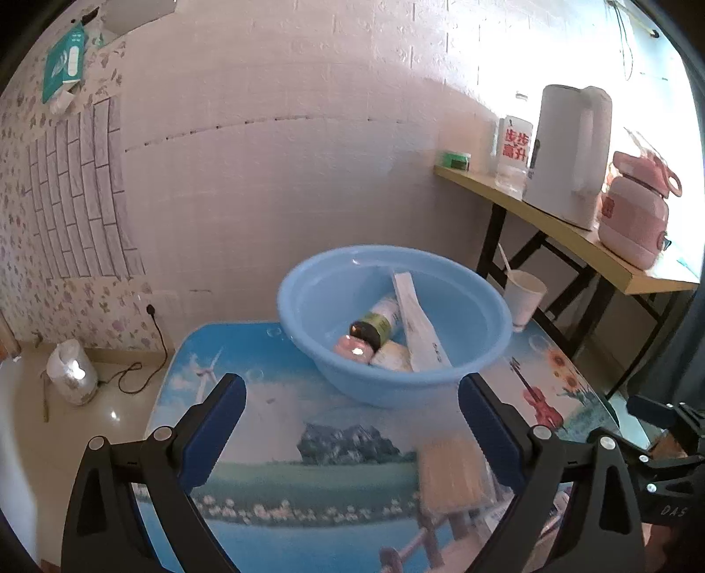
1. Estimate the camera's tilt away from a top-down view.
60°
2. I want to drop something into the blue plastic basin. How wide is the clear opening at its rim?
9.4 inches
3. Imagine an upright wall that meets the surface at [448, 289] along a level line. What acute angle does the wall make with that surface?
24°
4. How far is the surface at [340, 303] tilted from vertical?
27°
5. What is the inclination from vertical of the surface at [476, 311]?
21°
